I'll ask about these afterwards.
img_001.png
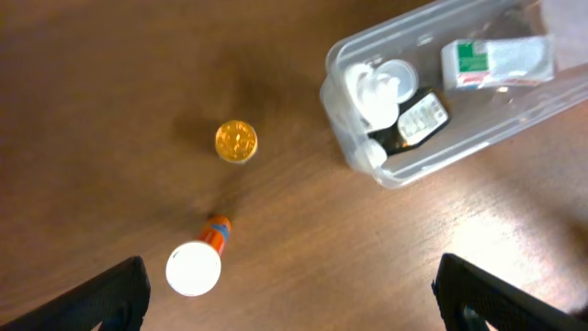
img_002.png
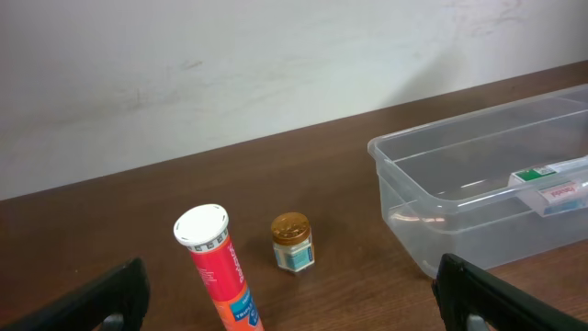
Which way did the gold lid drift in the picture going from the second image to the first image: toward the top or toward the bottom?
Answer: toward the top
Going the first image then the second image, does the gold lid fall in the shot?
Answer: yes
